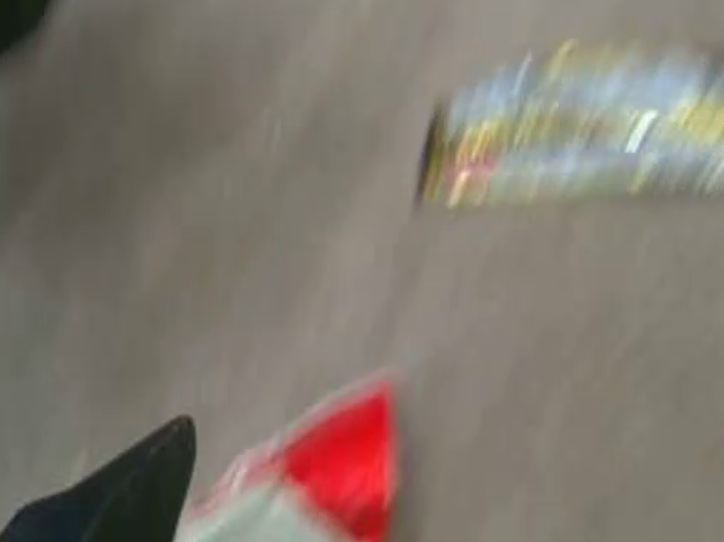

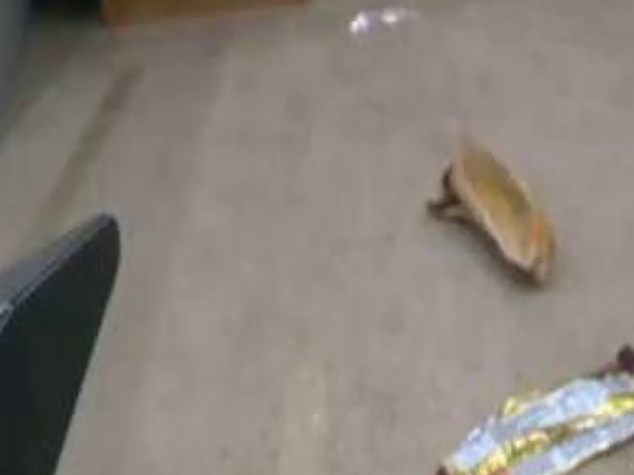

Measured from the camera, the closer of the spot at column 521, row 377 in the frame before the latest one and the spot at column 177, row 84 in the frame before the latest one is the spot at column 521, row 377 in the frame before the latest one.
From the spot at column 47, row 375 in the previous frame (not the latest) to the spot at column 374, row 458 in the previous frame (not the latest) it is 244 mm.
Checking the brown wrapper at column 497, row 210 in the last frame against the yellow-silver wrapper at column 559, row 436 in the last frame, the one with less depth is the yellow-silver wrapper.
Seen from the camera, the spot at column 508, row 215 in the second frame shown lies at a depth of 829 mm.
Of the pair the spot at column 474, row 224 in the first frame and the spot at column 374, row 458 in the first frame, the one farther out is the spot at column 474, row 224 in the first frame.
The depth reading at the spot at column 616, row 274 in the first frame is 361 mm.
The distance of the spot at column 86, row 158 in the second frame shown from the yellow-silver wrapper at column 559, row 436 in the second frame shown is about 771 mm.
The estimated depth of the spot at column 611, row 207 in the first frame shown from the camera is 383 mm.
